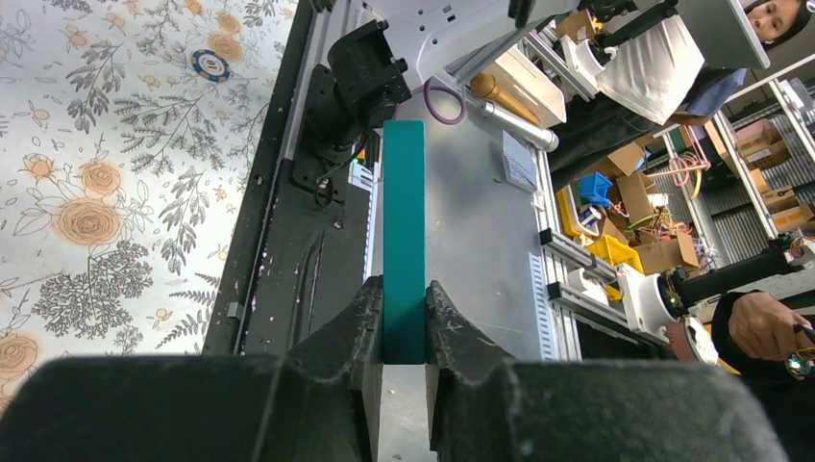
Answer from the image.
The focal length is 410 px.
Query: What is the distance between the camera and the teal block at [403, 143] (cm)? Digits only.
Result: 13.0
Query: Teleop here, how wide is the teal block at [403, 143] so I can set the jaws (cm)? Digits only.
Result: 1.3
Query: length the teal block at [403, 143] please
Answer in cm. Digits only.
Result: 7.6
